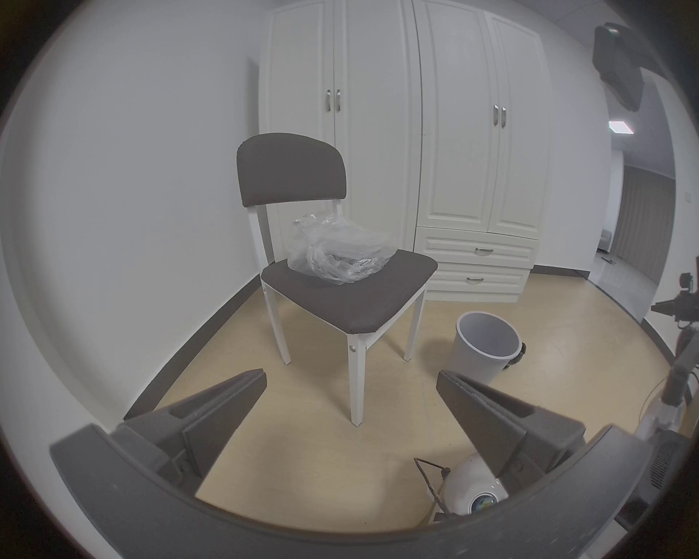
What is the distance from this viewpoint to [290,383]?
63.3cm

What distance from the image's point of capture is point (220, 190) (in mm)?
832

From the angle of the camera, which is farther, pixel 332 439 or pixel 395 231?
pixel 395 231

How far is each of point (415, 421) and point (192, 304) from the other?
1.028 metres

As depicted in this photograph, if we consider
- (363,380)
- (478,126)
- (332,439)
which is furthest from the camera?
(478,126)

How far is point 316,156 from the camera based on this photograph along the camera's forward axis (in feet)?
1.751

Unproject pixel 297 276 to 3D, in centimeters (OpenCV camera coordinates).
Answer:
(-11.8, -0.9, 42.8)

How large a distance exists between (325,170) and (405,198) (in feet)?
1.450

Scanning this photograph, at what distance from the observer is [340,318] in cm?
30.4

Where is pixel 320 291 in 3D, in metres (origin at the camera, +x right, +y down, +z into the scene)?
(-0.056, 0.022, 0.362)

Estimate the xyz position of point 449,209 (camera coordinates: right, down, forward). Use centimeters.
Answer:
(49.7, -35.1, 83.1)

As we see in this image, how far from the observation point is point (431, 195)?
32.04 inches

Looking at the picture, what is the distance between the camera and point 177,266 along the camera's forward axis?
0.631m

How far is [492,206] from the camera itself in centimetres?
77.9

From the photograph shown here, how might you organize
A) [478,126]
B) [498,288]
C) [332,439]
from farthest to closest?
[498,288], [478,126], [332,439]

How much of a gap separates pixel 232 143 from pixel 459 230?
135.3cm

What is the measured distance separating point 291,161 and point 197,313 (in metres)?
0.803

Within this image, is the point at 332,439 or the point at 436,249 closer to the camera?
the point at 332,439

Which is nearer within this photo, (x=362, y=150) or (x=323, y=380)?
(x=323, y=380)

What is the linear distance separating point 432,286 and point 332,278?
2.849 ft

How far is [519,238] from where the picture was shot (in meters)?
0.813

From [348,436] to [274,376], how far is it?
35.6 cm

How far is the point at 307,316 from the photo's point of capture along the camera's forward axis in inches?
39.60
